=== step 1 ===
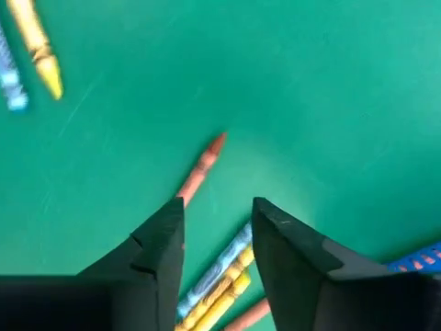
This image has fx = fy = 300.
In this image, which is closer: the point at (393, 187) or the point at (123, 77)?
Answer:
The point at (123, 77)
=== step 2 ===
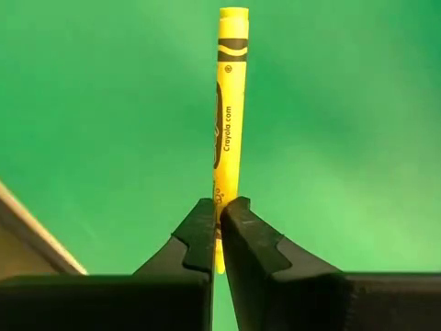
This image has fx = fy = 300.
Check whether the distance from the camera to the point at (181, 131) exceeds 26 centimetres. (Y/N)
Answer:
N
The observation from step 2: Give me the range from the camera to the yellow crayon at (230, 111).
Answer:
~9 centimetres
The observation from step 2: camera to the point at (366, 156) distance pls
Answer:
~14 centimetres
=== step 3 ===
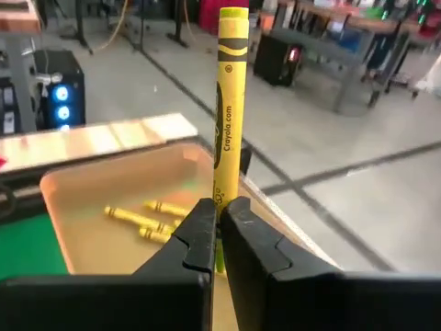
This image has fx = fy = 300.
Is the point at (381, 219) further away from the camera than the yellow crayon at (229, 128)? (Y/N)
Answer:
Y
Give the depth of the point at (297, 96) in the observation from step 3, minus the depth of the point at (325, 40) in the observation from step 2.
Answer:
305 centimetres
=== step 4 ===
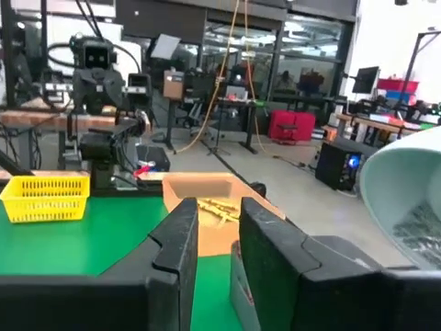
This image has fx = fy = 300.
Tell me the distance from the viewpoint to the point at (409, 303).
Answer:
~4 centimetres
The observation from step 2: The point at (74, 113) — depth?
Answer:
~15 centimetres
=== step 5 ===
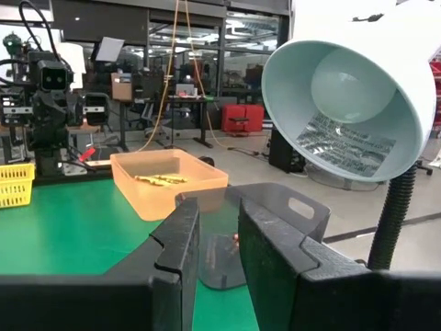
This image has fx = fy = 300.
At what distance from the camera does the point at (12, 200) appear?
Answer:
~53 centimetres
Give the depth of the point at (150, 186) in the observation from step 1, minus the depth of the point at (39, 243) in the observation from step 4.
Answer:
-30 centimetres
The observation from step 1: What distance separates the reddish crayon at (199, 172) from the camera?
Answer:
~17 centimetres
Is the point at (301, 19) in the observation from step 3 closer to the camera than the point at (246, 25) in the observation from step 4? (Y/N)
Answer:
Y
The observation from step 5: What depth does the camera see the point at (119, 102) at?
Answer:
~377 centimetres
